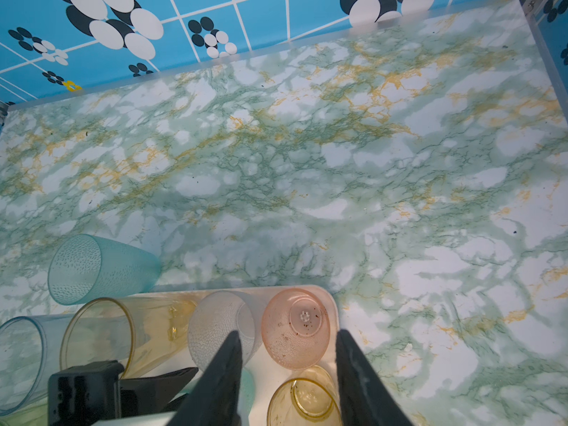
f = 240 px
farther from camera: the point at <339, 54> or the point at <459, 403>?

The point at <339, 54>.

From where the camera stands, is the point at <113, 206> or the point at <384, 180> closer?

The point at <384, 180>.

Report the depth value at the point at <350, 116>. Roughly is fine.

Around 39 centimeters.

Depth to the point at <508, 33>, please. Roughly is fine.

Around 36 centimeters.

